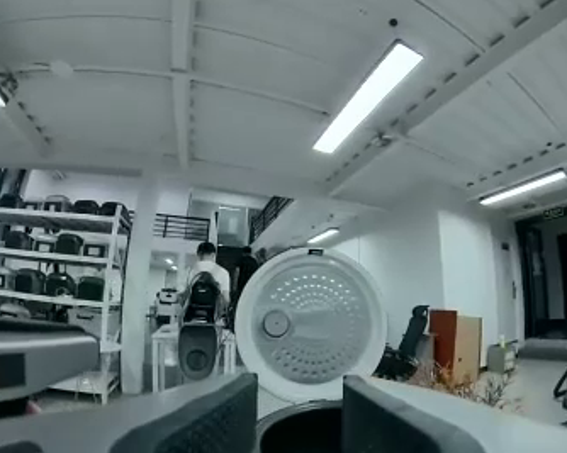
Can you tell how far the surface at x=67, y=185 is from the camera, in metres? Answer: Somewhere near 5.333 m.
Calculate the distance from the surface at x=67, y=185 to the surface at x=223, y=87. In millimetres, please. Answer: Just about 5832 mm.
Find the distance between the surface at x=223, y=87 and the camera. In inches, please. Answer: The camera is 81.1 in from the surface at x=223, y=87.
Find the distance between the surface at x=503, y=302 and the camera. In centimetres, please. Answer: Close to 324.2 cm.
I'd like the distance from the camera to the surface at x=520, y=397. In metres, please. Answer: Maybe 1.705 m.
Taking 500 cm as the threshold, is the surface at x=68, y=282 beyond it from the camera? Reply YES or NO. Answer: NO.
